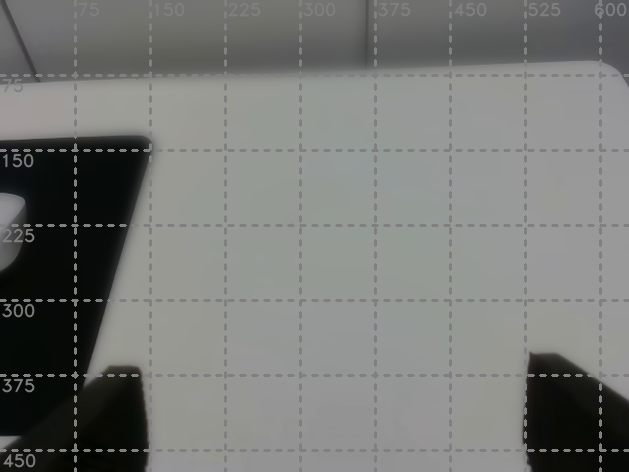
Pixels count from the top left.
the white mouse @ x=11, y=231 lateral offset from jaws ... 23.5 centimeters left.
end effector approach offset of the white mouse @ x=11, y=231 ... 26.8 centimeters.
